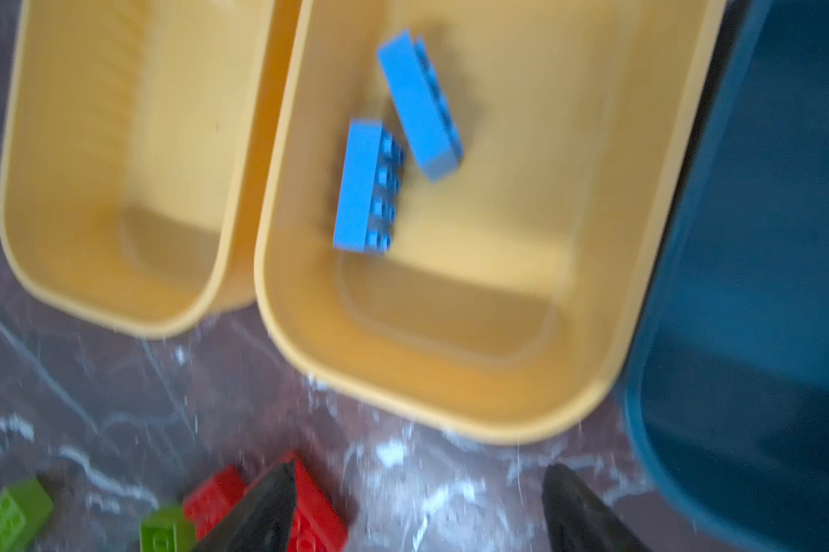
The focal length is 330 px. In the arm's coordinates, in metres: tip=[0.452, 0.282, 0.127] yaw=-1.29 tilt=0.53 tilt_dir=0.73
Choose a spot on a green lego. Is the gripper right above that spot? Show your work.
Green lego: at (20, 511)
Where the gripper would land: (437, 416)
Error right in the picture ≈ -0.347 m
Error up in the picture ≈ -0.117 m
Picture right, in the arm's axes = (cos(yaw), sin(yaw)) = (cos(-1.29), sin(-1.29)) = (0.277, -0.961)
Picture up, in the arm's axes = (-sin(yaw), cos(yaw)) = (0.961, 0.277)
Move = error right × picture right + error up × picture up = -0.347 × (0.277, -0.961) + (-0.117) × (0.961, 0.277) = (-0.209, 0.301) m
Goal = tip + move = (0.452, 0.282) + (-0.209, 0.301) = (0.243, 0.583) m
Distance to move = √((-0.209)² + 0.301²) = 0.366 m
Lined up (within 0.02 m)? 0.366 ≥ 0.02, so no
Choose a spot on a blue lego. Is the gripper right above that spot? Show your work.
Blue lego: at (418, 98)
Where the gripper would land: (437, 416)
Error right in the picture ≈ -0.014 m
Error up in the picture ≈ 0.140 m
Picture right, in the arm's axes = (cos(yaw), sin(yaw)) = (cos(-1.29), sin(-1.29)) = (0.277, -0.961)
Picture up, in the arm's axes = (-sin(yaw), cos(yaw)) = (0.961, 0.277)
Move = error right × picture right + error up × picture up = -0.014 × (0.277, -0.961) + 0.140 × (0.961, 0.277) = (0.131, 0.052) m
Goal = tip + move = (0.452, 0.282) + (0.131, 0.052) = (0.583, 0.334) m
Distance to move = √(0.131² + 0.052²) = 0.141 m
Lined up (within 0.02 m)? 0.141 ≥ 0.02, so no
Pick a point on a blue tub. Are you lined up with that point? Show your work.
Blue tub: at (762, 368)
Where the gripper would land: (437, 416)
Error right in the picture ≈ 0.152 m
Error up in the picture ≈ 0.014 m
Picture right, in the arm's axes = (cos(yaw), sin(yaw)) = (cos(-1.29), sin(-1.29)) = (0.277, -0.961)
Picture up, in the arm's axes = (-sin(yaw), cos(yaw)) = (0.961, 0.277)
Move = error right × picture right + error up × picture up = 0.152 × (0.277, -0.961) + 0.014 × (0.961, 0.277) = (0.056, -0.142) m
Goal = tip + move = (0.452, 0.282) + (0.056, -0.142) = (0.508, 0.140) m
Distance to move = √(0.056² + (-0.142)²) = 0.153 m
Lined up (within 0.02 m)? 0.153 ≥ 0.02, so no
